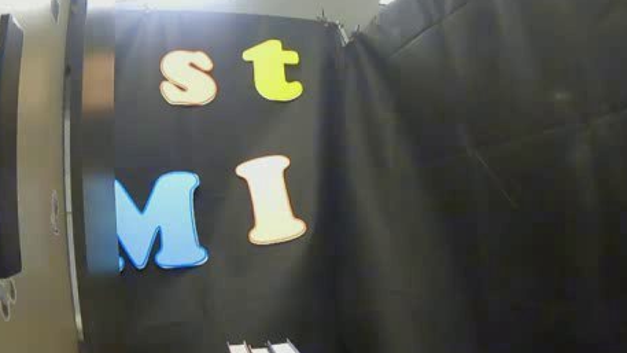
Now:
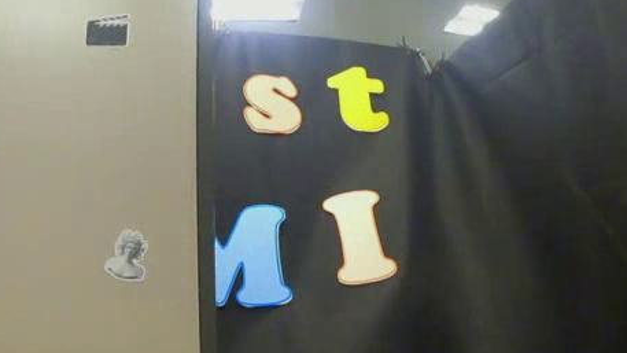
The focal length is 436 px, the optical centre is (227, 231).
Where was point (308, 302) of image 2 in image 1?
[221, 262]
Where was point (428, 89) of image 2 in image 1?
[344, 59]
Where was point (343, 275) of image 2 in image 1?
[254, 236]
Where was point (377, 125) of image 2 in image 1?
[291, 94]
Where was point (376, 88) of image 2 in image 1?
[291, 59]
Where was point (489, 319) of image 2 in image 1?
[395, 276]
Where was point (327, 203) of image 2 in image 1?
[239, 169]
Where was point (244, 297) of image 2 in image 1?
[162, 259]
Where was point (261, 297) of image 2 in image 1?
[178, 258]
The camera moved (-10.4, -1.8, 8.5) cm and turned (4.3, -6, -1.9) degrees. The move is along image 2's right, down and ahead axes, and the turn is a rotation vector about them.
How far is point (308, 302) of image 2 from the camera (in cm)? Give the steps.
Same point in image 1: (221, 262)
Lens distortion: too large to triangulate
Depth: about 109.2 cm
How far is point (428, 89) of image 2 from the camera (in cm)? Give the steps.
Same point in image 1: (344, 59)
Lens distortion: too large to triangulate
Depth: about 128.2 cm
